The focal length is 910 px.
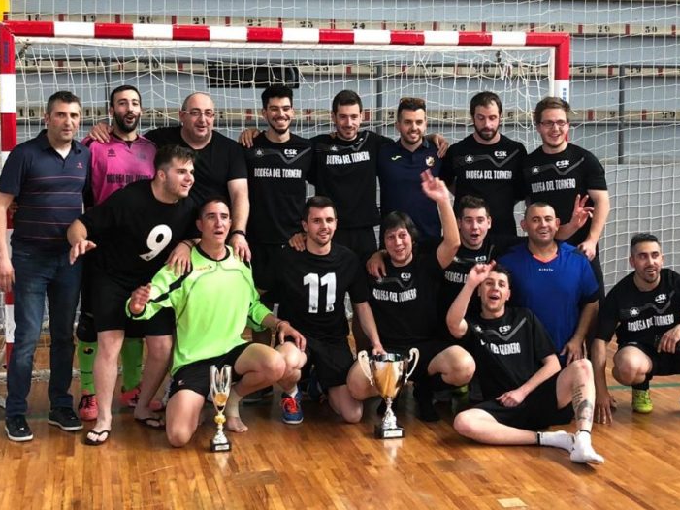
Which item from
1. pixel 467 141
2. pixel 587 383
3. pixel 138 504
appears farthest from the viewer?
pixel 467 141

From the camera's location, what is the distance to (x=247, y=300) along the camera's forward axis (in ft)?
14.7

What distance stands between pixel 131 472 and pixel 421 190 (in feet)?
7.27

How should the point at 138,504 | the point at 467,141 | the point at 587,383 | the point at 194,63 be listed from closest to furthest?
1. the point at 138,504
2. the point at 587,383
3. the point at 467,141
4. the point at 194,63

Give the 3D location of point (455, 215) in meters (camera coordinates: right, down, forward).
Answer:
(0.63, -0.21, 4.94)

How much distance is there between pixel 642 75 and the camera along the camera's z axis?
8644mm

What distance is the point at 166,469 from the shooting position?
3896 mm

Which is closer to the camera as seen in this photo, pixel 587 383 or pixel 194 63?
pixel 587 383

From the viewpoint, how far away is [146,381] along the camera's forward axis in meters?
4.54

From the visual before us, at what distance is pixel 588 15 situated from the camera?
8723 mm

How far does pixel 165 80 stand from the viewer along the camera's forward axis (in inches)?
301

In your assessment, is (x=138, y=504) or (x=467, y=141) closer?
(x=138, y=504)

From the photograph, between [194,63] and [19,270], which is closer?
[19,270]

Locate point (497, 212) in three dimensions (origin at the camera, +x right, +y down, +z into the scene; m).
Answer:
(0.87, -0.23, 5.07)

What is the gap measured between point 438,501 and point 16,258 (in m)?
2.28

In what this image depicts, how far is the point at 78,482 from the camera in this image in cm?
373

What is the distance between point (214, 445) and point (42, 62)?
406 cm

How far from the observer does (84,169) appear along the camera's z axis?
14.5 feet

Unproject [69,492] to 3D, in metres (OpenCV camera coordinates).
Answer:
(-1.07, 0.94, 3.62)

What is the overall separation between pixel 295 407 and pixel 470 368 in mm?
910

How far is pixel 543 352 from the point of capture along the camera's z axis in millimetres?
4389

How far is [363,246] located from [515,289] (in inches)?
36.1

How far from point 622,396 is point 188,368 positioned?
8.16ft
